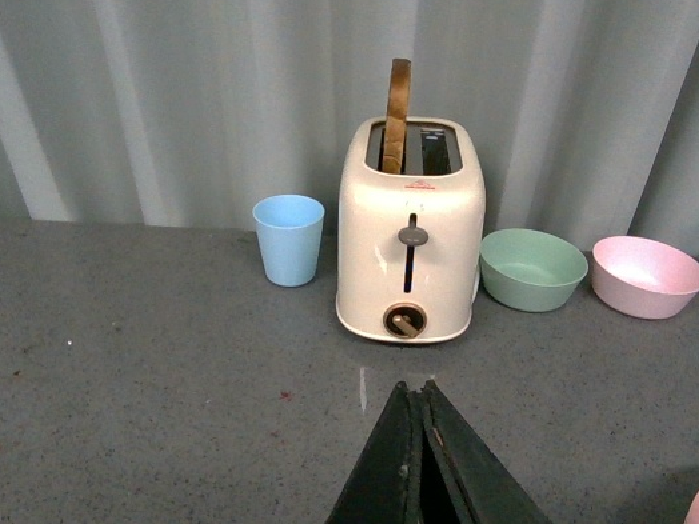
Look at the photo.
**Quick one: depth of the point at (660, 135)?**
584 millimetres

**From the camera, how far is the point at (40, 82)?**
632 millimetres

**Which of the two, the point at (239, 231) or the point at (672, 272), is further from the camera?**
The point at (239, 231)

